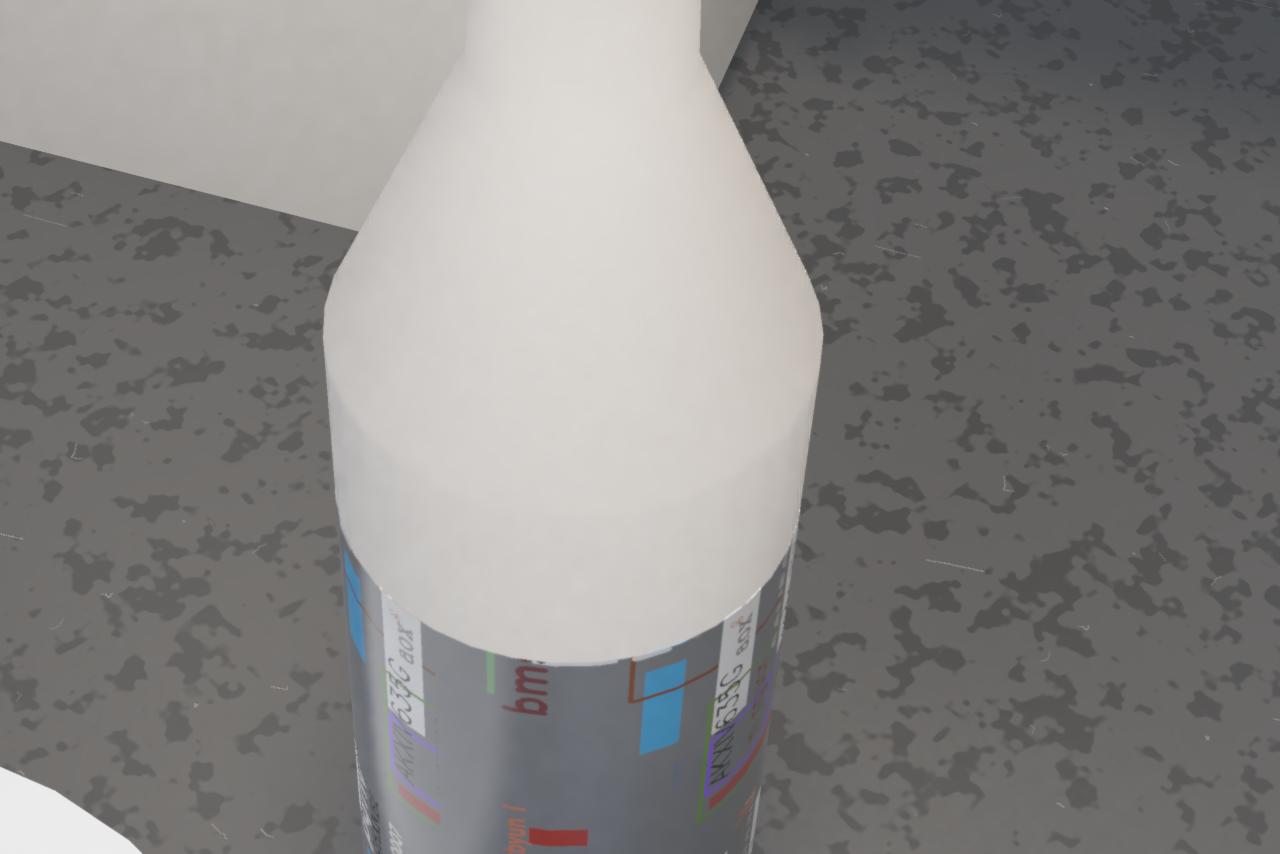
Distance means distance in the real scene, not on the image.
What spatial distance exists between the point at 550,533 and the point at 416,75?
0.909ft

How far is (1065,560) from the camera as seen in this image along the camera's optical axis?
0.581 metres

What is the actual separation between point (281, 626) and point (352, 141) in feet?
0.449

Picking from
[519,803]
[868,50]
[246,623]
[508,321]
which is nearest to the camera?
[508,321]

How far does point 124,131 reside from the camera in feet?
2.123

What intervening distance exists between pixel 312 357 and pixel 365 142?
0.057 meters

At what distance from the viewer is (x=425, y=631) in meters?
0.374

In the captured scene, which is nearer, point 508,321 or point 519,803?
point 508,321

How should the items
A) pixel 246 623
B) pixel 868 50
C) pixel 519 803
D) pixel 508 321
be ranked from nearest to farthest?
pixel 508 321
pixel 519 803
pixel 246 623
pixel 868 50

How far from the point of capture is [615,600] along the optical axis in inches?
14.13

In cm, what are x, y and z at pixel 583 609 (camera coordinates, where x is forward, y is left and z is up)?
(36.0, 0.8, -2.7)

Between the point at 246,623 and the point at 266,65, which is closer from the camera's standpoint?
the point at 246,623

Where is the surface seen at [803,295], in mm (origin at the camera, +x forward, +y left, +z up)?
(361, -24, 20)

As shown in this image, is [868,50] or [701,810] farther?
[868,50]

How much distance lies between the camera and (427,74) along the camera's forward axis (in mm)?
599

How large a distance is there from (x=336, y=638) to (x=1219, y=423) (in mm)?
230

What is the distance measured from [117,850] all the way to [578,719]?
0.159 metres

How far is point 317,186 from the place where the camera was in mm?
640

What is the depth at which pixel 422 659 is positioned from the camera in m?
0.381

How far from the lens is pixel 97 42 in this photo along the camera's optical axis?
62.6 centimetres

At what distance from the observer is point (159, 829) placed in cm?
52.0

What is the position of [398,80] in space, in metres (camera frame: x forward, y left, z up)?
(0.603, 0.060, 0.087)

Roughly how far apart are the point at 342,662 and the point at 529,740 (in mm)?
174
